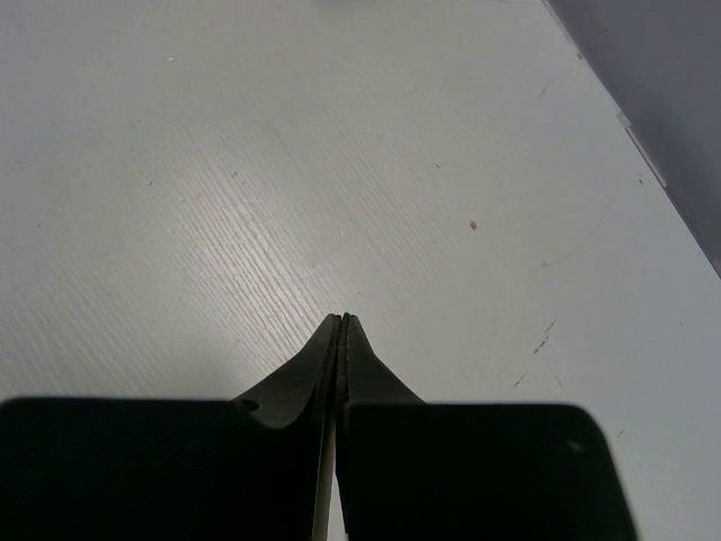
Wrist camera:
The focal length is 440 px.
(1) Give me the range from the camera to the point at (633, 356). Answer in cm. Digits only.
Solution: 38.8
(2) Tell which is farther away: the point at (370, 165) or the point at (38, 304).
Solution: point at (370, 165)
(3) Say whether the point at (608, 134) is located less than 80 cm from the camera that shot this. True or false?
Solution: true
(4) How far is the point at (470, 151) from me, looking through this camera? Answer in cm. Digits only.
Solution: 36.8
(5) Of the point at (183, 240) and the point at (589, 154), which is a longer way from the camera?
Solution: point at (589, 154)
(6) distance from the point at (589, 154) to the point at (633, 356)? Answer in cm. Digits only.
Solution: 19.0
